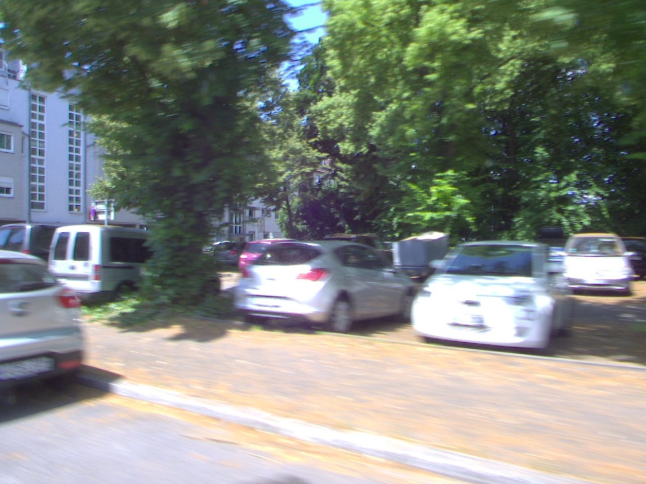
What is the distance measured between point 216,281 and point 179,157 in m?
2.94

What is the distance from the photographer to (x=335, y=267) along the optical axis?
764 cm

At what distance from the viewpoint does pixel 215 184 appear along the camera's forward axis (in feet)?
31.5

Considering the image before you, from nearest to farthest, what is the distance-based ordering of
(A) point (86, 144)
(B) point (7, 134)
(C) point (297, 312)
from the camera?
(C) point (297, 312)
(B) point (7, 134)
(A) point (86, 144)

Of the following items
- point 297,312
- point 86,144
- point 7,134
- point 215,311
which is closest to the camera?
point 297,312

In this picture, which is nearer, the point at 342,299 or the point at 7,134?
the point at 342,299

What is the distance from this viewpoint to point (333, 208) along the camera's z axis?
130ft

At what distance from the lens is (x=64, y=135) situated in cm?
3569

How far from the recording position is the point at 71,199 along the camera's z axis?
3674 cm

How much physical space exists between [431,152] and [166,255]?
1293 cm

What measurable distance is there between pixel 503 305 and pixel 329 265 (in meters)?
2.52

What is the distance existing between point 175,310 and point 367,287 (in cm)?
340

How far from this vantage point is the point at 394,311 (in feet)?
30.9

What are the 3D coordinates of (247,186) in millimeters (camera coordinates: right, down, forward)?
(-1465, -1028, 9662)

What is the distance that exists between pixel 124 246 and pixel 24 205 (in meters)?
26.5

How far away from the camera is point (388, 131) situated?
72.9 feet

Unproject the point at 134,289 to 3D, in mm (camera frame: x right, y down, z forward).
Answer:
(-3926, 943, 10311)

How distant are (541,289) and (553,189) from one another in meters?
23.0

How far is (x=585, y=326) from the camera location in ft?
31.9

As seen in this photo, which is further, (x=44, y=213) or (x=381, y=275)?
(x=44, y=213)

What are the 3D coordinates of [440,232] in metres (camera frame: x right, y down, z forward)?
(4.42, -0.35, 19.24)

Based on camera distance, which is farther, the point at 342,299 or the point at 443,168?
the point at 443,168

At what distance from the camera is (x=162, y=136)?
9.39 metres
